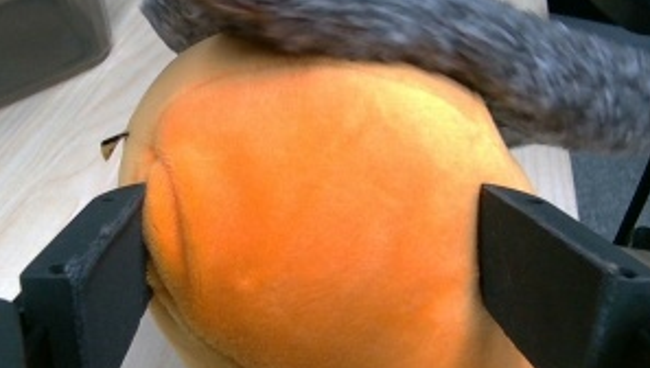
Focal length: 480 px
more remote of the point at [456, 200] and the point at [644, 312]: The point at [456, 200]
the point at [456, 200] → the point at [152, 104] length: 6.3 cm
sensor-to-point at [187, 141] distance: 8.6 cm
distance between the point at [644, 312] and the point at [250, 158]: 6.2 cm
